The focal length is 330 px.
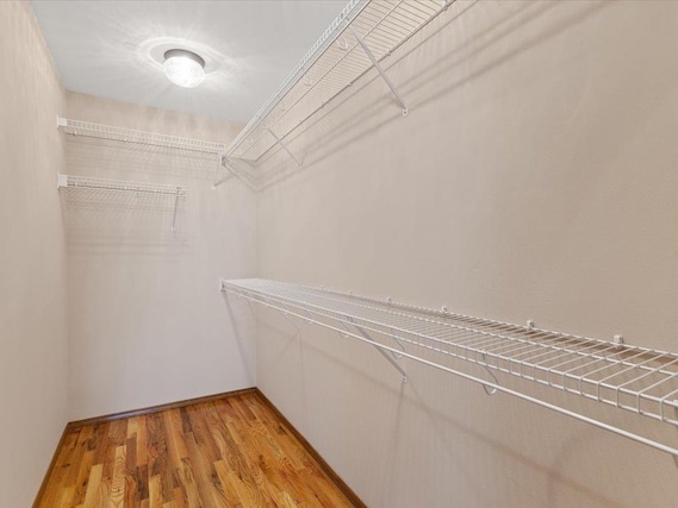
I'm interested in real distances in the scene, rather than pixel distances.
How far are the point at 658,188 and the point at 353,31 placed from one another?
3.18ft

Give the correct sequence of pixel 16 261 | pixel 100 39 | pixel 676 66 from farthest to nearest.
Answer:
pixel 100 39, pixel 16 261, pixel 676 66

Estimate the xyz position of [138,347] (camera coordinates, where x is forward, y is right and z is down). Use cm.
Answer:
(250, -154, 72)

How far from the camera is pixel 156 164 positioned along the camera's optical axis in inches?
100

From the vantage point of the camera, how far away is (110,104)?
2.40 meters

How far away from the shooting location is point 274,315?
101 inches

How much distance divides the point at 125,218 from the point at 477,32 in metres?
2.54

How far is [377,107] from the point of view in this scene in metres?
1.46

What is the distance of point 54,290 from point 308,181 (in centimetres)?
164

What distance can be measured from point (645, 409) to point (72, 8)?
250 centimetres

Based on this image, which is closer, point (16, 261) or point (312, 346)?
point (16, 261)

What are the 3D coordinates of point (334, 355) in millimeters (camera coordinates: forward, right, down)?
(1794, -27, 553)

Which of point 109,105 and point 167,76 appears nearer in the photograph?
point 167,76

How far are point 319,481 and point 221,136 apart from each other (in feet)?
8.68

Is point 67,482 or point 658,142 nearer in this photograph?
point 658,142

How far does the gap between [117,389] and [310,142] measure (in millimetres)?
2301

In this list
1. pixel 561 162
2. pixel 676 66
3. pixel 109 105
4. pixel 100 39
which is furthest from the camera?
pixel 109 105

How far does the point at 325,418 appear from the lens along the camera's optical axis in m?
1.87

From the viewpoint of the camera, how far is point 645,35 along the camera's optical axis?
0.68 m

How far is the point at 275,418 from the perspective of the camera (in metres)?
2.46

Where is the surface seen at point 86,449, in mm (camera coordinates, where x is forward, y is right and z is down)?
(2063, -1611, 1244)

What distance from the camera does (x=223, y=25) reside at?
1602 mm

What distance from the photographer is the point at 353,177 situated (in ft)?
5.30
